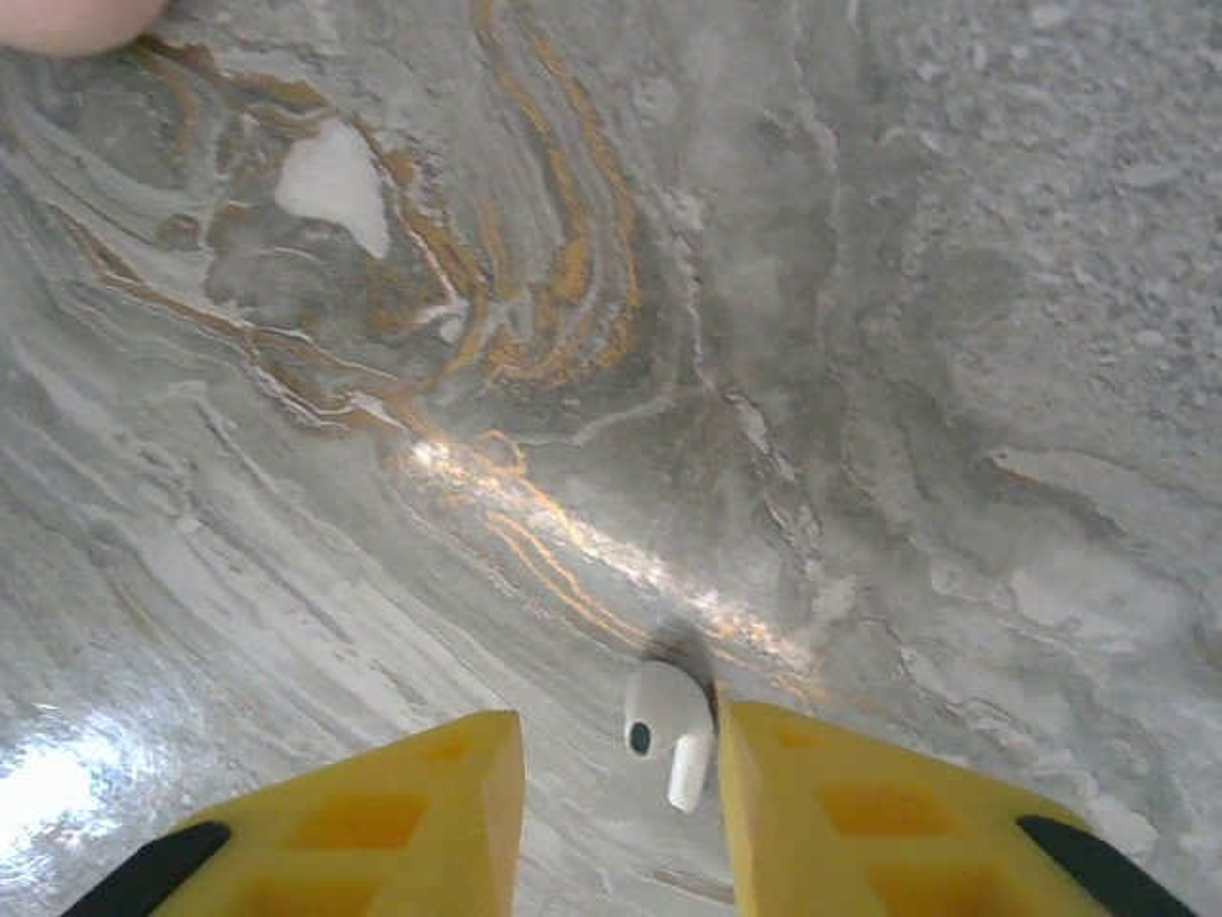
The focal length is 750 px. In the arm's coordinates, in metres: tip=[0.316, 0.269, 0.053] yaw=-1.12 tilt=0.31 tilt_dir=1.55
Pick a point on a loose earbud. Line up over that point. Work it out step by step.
Loose earbud: pixel (663, 734)
Spot straight below the gripper: (679, 599)
Gap right in the picture: about 0.000 m
Gap up in the picture: about -0.019 m
Picture right, in the arm's axes = (cos(yaw), sin(yaw)) = (cos(-1.12), sin(-1.12)) = (0.436, -0.900)
Picture up, in the arm's axes = (-sin(yaw), cos(yaw)) = (0.900, 0.436)
Move = gap right * picture right + gap up * picture up = 0.000 * (0.436, -0.900) + (-0.019) * (0.900, 0.436) = (-0.017, -0.008) m
Target = tip + move = (0.316, 0.269) + (-0.017, -0.008) = (0.299, 0.261) m
Distance to move = sqrt((-0.017)^2 + (-0.008)^2) = 0.019 m
Lined up before moving (within 0.02 m)? 0.019 < 0.02, so yes
